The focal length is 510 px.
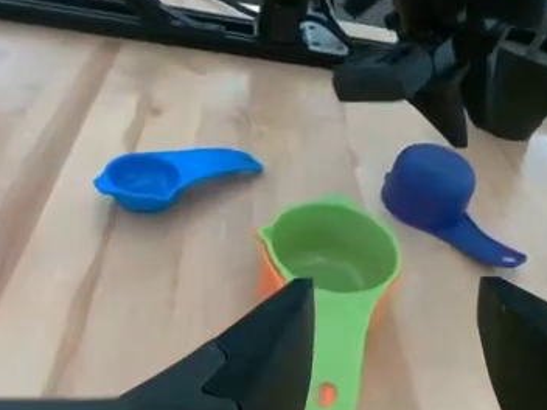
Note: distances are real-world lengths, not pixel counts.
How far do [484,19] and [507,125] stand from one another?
0.820 ft

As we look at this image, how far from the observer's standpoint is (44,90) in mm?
469

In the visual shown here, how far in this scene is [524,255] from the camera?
1.184 ft

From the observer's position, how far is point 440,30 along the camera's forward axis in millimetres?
296

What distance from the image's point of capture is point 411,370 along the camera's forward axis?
11.34 inches

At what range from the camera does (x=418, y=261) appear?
1.188 feet

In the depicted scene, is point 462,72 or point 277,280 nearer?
point 277,280

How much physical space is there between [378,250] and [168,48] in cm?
37.8

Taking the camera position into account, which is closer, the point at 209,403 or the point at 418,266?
the point at 209,403

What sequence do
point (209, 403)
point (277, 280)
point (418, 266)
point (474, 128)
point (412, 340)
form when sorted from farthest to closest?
point (474, 128) → point (418, 266) → point (412, 340) → point (277, 280) → point (209, 403)

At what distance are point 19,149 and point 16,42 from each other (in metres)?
0.185

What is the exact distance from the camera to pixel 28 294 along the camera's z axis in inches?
11.81

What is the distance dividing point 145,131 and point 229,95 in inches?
4.15

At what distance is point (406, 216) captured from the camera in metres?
0.394

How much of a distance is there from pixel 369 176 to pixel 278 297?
0.355 metres

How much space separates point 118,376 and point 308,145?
0.266 m

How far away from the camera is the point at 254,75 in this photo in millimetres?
554

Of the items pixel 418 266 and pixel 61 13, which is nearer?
pixel 418 266

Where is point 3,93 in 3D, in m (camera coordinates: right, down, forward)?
(-0.221, -0.092, 0.455)

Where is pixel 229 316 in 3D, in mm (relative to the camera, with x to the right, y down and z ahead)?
(-25, 66, 304)

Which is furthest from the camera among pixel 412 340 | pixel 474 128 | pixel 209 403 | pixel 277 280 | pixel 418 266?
pixel 474 128

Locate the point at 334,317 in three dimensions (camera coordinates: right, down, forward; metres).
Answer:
(0.031, 0.055, 0.245)

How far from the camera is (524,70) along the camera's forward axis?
471 mm
